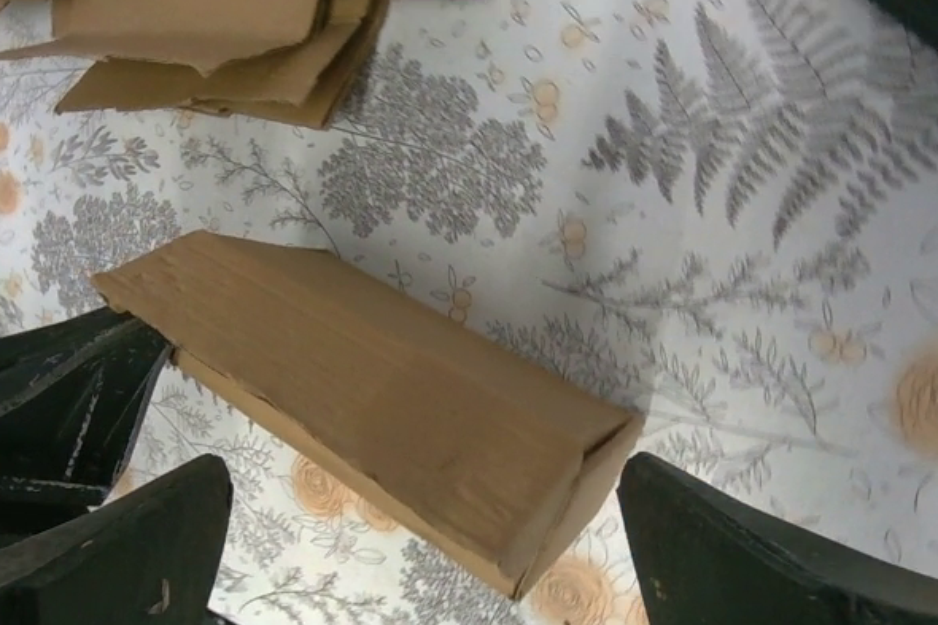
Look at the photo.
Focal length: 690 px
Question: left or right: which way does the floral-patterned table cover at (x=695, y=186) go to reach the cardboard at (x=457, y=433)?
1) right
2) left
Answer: 2) left

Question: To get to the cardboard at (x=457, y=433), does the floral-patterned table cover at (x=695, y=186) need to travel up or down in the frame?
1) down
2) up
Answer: 1) down

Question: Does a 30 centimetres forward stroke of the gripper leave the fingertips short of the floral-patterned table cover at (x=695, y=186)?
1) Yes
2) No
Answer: 2) No

